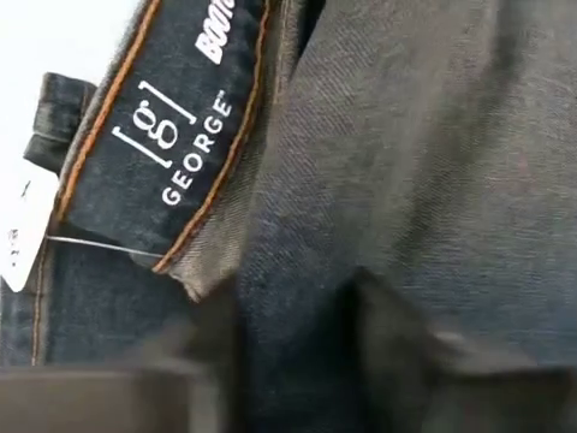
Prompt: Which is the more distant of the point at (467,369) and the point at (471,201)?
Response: The point at (471,201).

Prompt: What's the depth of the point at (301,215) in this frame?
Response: 10.1 centimetres.

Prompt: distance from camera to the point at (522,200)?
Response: 13.4 centimetres.

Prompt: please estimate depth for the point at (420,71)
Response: 12.1 centimetres.

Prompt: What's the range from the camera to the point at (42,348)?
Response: 12.6 centimetres.

